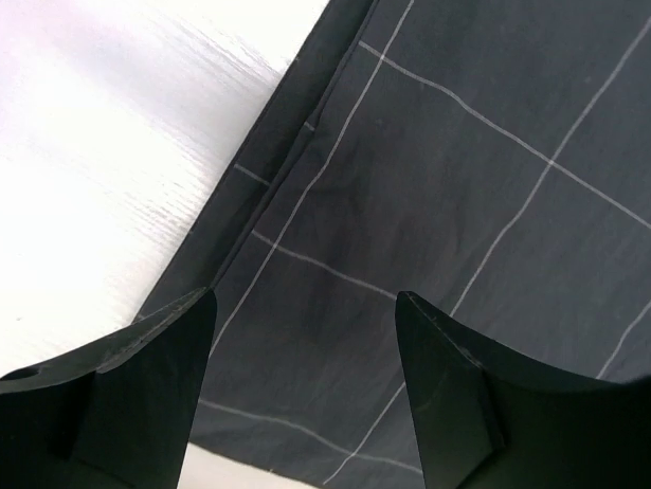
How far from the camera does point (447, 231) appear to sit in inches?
7.74

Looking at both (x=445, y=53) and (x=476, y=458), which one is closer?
(x=476, y=458)

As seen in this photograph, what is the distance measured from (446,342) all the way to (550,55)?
0.457ft

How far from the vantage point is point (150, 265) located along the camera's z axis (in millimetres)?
188

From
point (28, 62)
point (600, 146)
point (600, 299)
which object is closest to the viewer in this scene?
point (28, 62)

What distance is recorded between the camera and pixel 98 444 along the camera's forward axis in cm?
7.1

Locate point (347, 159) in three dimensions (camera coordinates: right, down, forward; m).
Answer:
(0.010, -0.037, 0.179)

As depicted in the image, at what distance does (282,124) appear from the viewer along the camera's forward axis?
6.82 inches

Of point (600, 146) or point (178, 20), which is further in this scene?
point (600, 146)

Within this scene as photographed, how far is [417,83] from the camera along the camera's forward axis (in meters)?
0.17

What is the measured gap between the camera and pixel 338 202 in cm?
18.6

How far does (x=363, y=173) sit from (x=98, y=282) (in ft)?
0.43

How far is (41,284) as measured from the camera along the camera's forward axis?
0.19 metres

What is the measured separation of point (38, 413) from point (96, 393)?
0.01 metres

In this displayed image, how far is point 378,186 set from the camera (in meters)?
0.18

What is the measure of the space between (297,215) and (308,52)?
0.219 ft

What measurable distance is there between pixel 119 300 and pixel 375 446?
0.16 m

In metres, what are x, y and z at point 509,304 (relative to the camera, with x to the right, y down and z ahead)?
(0.095, 0.031, 0.212)

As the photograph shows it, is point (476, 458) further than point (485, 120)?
No

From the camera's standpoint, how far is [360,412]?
228 mm

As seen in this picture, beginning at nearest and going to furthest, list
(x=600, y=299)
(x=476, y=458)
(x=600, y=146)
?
(x=476, y=458) < (x=600, y=146) < (x=600, y=299)

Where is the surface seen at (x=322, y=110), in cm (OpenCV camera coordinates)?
(-0.1, -5.5, 17.1)

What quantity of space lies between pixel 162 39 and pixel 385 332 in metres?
0.17
